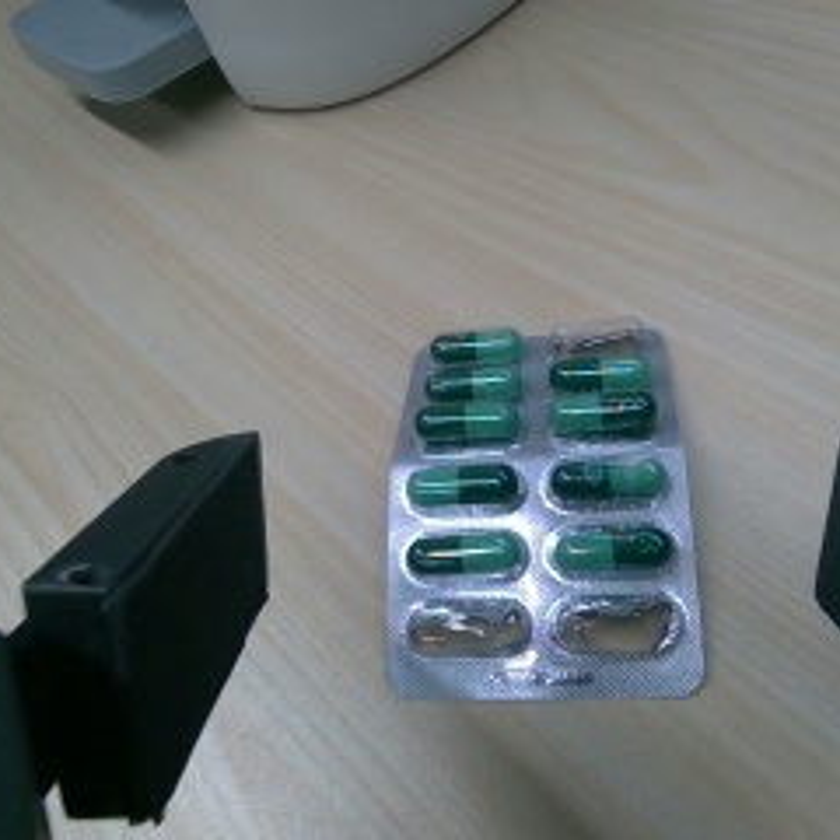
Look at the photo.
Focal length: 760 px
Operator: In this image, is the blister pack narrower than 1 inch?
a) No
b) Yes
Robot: a
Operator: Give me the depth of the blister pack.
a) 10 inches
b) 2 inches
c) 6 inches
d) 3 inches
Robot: c
